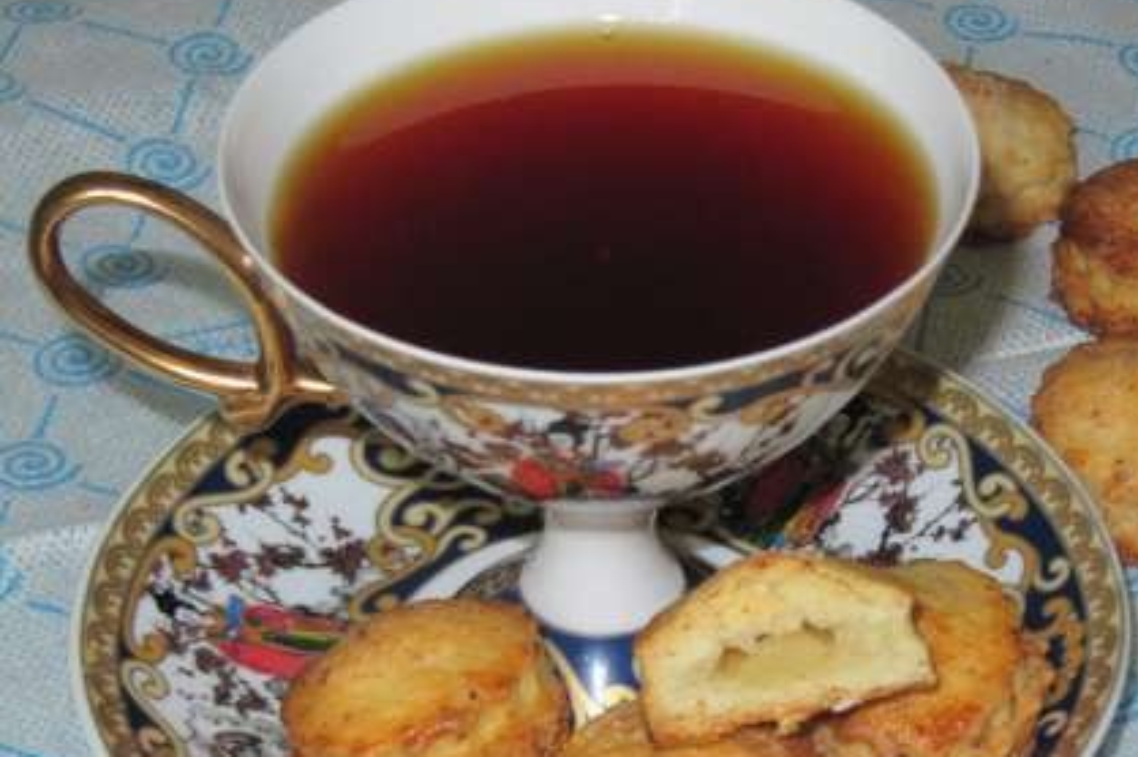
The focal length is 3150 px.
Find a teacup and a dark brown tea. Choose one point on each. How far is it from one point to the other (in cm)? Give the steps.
Teacup: at (537, 398), depth ~ 38.1 cm
Dark brown tea: at (605, 202), depth ~ 41.6 cm
Gap across the image ~ 2.6 cm
Depth gap = 41.6 - 38.1 = 3.5 cm
Straight-line distance = sqrt(gap across the image**2 + depth gap**2) = sqrt(2.6**2 + 3.5**2) = 4.4 cm
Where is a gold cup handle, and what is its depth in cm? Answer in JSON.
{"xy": [153, 352], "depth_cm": 43.2}
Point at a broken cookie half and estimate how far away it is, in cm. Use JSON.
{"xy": [777, 646], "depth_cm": 41.7}
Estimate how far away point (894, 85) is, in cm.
42.7
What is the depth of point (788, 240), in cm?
41.1
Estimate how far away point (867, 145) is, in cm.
42.3
